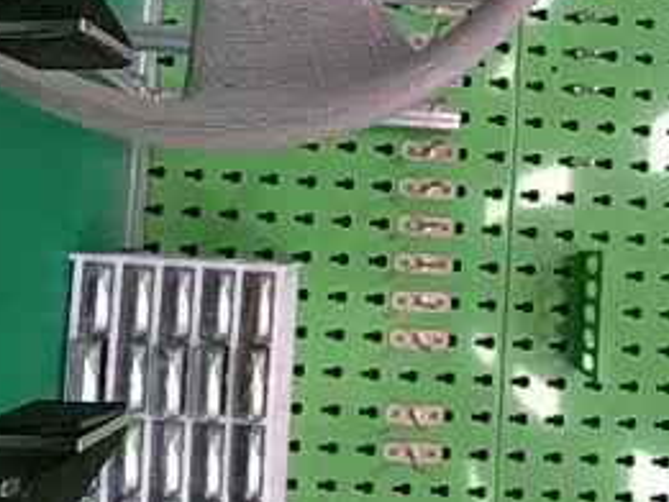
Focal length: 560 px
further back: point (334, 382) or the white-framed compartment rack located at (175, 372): point (334, 382)
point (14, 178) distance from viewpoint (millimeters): 505
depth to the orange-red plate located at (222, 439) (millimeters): No orange-red plate in view.
